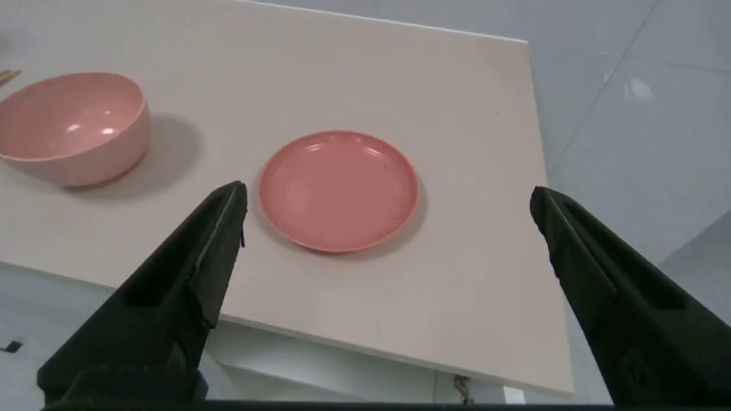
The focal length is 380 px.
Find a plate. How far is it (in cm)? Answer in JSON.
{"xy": [337, 190], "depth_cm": 45.4}
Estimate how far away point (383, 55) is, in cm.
64.9
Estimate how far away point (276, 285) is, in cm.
36.3
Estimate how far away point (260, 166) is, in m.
0.471
